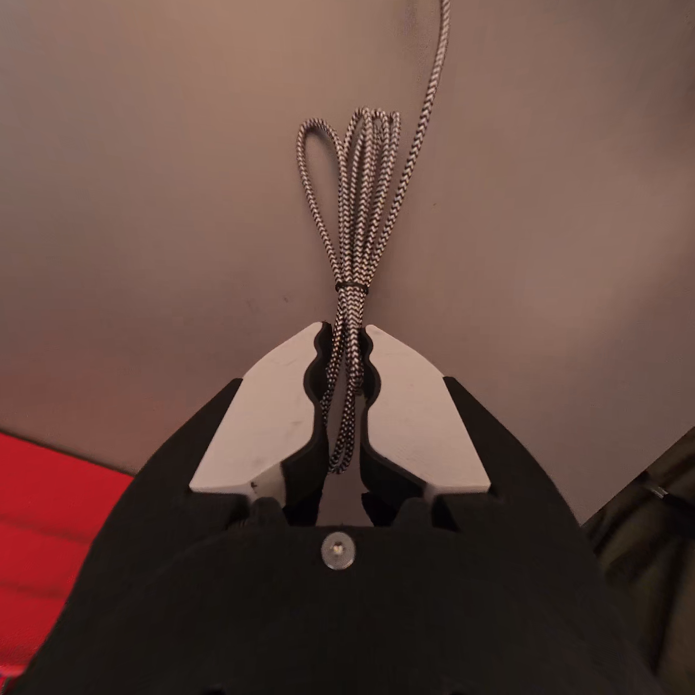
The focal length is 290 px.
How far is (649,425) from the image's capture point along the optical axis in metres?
0.232

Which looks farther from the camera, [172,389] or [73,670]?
[172,389]

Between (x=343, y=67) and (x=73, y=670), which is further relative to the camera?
(x=343, y=67)

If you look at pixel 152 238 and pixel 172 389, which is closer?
pixel 152 238

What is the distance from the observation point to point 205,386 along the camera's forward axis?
18.5 cm

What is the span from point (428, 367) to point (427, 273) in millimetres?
92

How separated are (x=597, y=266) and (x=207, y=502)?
0.234 metres

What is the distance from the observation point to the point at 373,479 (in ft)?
0.239

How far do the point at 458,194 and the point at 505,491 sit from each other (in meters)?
0.152

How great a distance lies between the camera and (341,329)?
13.6 centimetres

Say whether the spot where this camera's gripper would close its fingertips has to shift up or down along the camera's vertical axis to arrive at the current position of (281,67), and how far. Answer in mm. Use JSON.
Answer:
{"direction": "up", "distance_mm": 118}

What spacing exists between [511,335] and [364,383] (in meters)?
0.134

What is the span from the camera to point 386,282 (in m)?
0.172

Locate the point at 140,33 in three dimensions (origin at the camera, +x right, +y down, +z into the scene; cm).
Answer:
(-8.8, -13.4, 12.4)

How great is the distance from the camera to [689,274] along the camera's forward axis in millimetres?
188

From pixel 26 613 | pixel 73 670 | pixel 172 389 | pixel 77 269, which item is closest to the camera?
pixel 73 670

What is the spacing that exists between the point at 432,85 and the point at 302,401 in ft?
0.481

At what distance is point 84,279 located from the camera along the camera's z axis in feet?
0.512

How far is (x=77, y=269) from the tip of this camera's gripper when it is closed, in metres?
0.146

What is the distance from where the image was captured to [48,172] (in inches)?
5.43

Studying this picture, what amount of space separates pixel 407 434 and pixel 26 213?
0.205 meters

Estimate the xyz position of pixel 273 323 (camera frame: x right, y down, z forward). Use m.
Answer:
(-0.045, -0.014, 0.175)

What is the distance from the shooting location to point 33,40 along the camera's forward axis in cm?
12.2

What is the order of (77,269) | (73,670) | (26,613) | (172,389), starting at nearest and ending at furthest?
(73,670) → (26,613) → (77,269) → (172,389)

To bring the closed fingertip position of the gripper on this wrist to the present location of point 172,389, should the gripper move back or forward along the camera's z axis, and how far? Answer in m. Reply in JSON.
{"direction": "forward", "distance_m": 0.040}

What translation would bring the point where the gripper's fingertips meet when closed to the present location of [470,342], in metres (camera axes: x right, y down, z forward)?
(0.081, 0.006, 0.047)

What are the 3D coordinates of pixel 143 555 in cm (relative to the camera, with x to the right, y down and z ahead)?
(-3.7, 3.8, 5.3)
